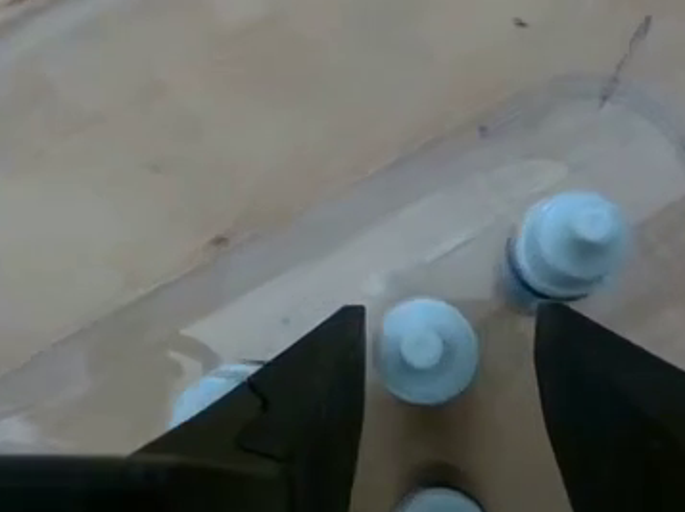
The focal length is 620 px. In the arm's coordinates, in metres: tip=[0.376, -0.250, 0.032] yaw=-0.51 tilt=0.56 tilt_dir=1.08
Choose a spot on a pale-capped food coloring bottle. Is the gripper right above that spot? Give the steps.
Pale-capped food coloring bottle: at (425, 348)
Spot straight below the gripper: (431, 329)
Offset right in the picture ≈ -0.001 m
Offset up in the picture ≈ -0.004 m
Picture right, in the arm's axes = (cos(yaw), sin(yaw)) = (cos(-0.51), sin(-0.51)) = (0.873, -0.488)
Picture up, in the arm's axes = (-sin(yaw), cos(yaw)) = (0.488, 0.873)
Move = offset right * picture right + offset up * picture up = -0.001 * (0.873, -0.488) + (-0.004) * (0.488, 0.873) = (-0.003, -0.003) m
Target = tip + move = (0.376, -0.250) + (-0.003, -0.003) = (0.373, -0.253) m
Length of the move = sqrt((-0.003)^2 + (-0.003)^2) = 0.004 m
Lined up (within 0.02 m)? 0.004 < 0.02, so yes
